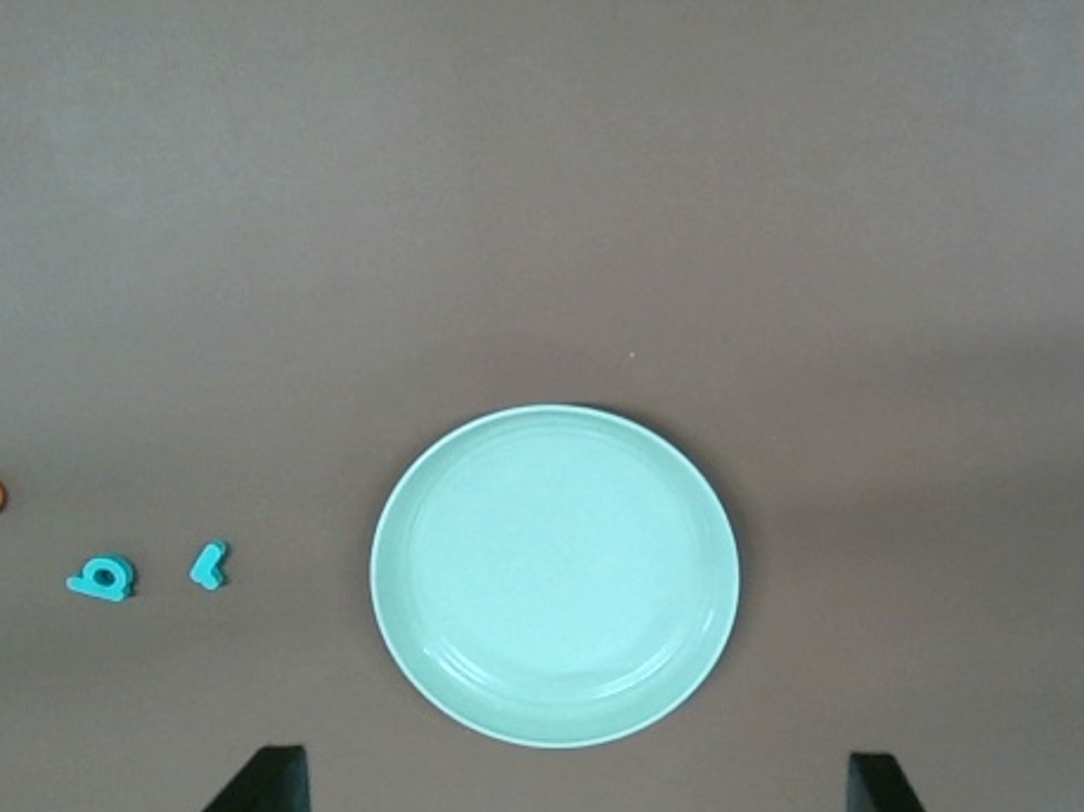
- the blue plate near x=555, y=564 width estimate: 20 cm
